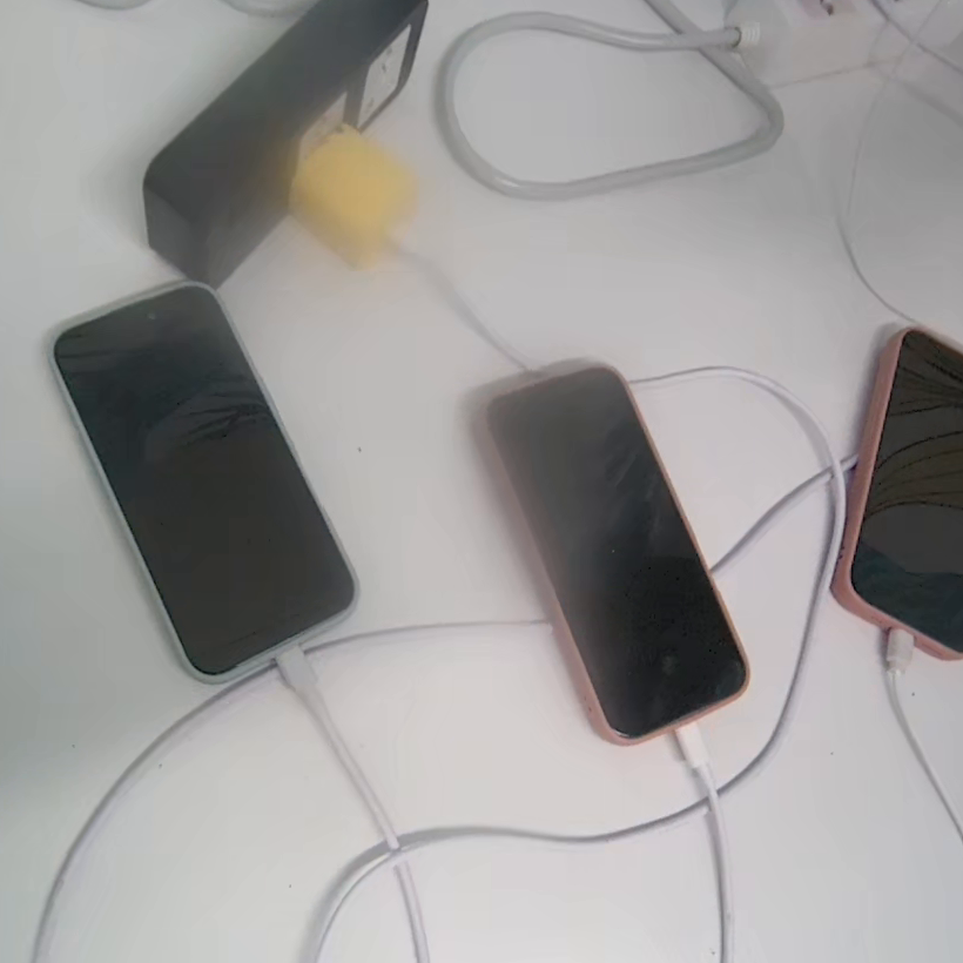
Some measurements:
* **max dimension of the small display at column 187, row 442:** 15 cm
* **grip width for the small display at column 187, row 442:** 7 cm
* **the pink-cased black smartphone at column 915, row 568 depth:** 37 cm
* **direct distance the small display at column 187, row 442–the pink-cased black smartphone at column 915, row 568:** 33 cm
